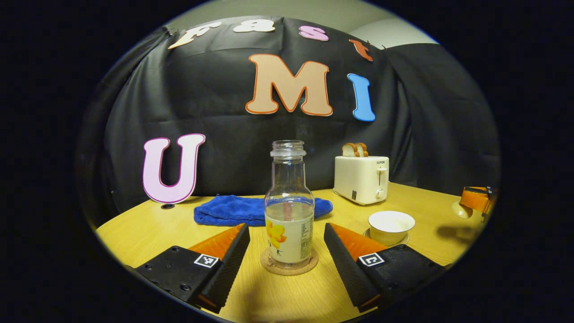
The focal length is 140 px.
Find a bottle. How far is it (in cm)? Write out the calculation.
Location: (289, 201)
Edge pixels: (264, 205), (314, 205)
Size in pixels = 314 - 264 = 50 px
Real size ≈ 5.0 cm
Depth = focal length * real size / size in pixels = 140 * 5.0 / 50 = 14.0 cm
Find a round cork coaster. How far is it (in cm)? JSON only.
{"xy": [266, 261], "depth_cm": 16.4}
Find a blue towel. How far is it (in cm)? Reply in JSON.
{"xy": [230, 210], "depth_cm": 30.5}
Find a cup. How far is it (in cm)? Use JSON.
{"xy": [391, 223], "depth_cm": 17.7}
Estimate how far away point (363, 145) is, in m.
0.433
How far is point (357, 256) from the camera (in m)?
0.073
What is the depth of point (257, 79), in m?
0.441
